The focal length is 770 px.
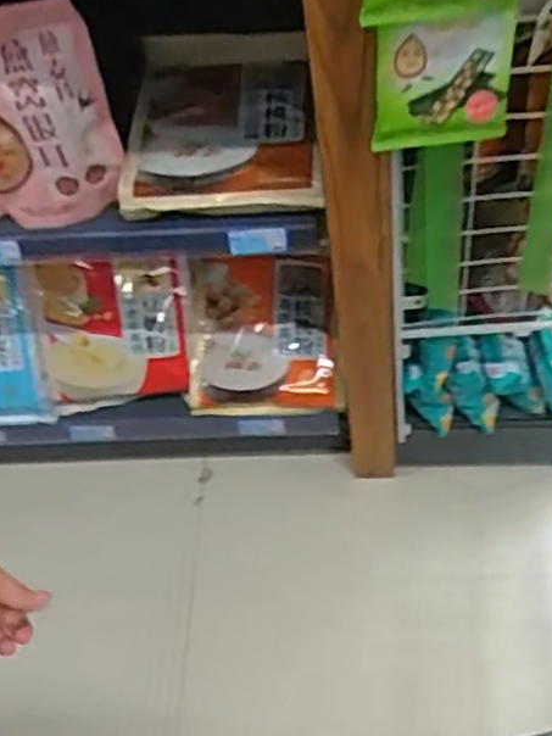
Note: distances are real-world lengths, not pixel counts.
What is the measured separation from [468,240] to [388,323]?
0.541ft

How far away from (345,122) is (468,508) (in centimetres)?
86.3

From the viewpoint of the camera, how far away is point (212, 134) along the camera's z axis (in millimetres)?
1225

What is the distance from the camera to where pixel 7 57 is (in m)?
1.060

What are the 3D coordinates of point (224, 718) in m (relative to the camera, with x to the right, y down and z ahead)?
(-0.086, 0.606, 1.289)

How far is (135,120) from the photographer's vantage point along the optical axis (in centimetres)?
125.2

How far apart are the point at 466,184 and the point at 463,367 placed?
38.6 centimetres

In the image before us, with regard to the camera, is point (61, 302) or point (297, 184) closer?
point (297, 184)

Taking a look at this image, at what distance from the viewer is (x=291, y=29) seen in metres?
1.296

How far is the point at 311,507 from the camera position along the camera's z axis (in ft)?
5.283

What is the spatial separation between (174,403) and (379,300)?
0.588m

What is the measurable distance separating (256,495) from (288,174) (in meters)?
0.734

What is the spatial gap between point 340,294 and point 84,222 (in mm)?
399

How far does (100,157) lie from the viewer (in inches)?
46.48

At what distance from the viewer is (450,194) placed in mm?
1041

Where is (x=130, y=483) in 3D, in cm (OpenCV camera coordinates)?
(-30.5, 25.7, 169.9)

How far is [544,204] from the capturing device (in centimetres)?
105.3

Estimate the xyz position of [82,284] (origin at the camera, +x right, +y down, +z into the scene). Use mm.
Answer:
(-346, -143, 1499)

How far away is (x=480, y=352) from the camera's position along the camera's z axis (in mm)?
1356
